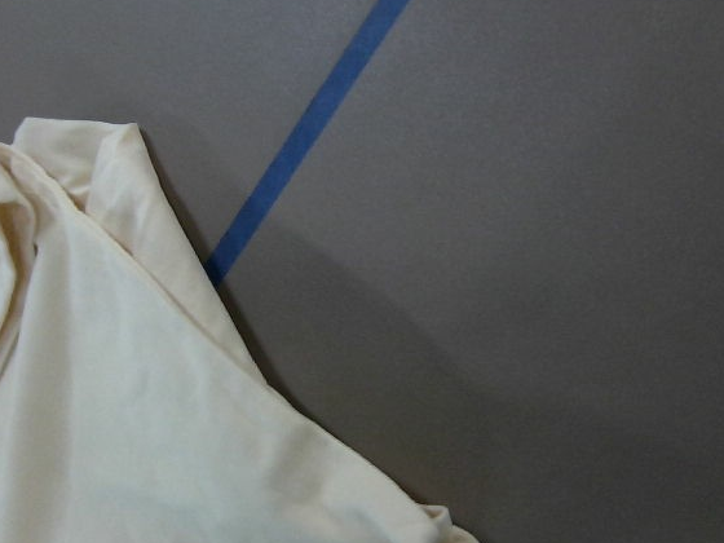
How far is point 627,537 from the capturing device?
0.526 feet

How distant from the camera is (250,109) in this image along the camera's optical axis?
0.219 meters

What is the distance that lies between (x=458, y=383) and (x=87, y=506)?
0.147m

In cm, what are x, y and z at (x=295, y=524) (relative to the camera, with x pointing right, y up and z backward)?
(-2.0, -7.7, -18.2)

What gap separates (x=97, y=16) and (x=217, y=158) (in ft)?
0.303

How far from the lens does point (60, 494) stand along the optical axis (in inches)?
8.91

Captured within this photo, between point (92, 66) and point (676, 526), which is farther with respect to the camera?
point (92, 66)

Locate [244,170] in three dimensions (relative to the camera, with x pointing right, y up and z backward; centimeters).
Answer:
(-4.2, 3.7, -21.7)

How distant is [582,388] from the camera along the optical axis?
0.550 ft

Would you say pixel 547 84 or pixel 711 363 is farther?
pixel 547 84

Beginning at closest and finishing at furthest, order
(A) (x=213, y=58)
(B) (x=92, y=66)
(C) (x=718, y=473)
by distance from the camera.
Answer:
1. (C) (x=718, y=473)
2. (A) (x=213, y=58)
3. (B) (x=92, y=66)

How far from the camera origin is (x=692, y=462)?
0.156 m

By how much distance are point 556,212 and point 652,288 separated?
33 mm

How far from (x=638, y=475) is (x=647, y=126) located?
0.315ft

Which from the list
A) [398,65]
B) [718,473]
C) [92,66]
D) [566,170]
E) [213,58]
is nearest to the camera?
[718,473]

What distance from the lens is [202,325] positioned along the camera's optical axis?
204mm

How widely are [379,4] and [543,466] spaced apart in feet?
0.513

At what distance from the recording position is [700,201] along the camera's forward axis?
0.161 meters

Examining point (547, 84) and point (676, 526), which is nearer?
point (676, 526)

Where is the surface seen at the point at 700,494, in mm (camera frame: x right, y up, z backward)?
(88, -58, -155)

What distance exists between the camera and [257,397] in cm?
19.0

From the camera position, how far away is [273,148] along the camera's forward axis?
213mm

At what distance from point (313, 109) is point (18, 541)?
19.7cm
